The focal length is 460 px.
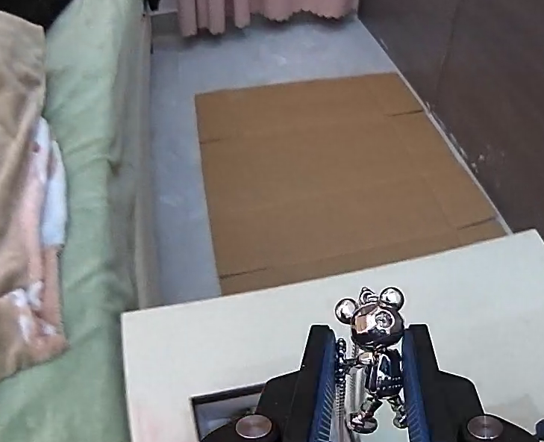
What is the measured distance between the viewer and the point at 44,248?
451 mm

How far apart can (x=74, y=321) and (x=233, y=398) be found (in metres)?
0.20

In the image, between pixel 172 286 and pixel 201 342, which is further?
pixel 172 286

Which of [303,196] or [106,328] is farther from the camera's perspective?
[303,196]

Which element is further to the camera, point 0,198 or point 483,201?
point 483,201

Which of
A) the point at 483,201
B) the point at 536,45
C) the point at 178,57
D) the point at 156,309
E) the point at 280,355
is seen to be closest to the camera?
the point at 280,355

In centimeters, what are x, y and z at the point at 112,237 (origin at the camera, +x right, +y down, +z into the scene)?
(-18.7, 1.9, 51.3)

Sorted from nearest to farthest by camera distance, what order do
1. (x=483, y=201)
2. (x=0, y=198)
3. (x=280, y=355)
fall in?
(x=280, y=355)
(x=0, y=198)
(x=483, y=201)

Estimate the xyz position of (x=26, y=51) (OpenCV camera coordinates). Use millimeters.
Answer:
(-397, -255, 613)

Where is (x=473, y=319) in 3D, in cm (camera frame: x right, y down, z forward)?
(18.5, 9.3, 39.2)

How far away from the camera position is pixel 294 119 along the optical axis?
131.5 cm

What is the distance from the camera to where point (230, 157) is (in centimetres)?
121.4

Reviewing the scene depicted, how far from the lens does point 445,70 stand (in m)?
1.19

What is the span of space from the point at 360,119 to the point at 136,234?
32.99 inches

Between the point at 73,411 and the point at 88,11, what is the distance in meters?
0.84

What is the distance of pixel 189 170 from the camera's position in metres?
1.19

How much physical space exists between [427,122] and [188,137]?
2.307ft

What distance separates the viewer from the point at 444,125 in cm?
124.7

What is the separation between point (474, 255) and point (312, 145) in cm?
84.1

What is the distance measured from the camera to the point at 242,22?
1.59 m

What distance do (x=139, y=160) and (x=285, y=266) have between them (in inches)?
14.86

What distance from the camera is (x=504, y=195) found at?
3.353ft

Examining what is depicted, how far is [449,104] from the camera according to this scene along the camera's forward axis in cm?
119.8
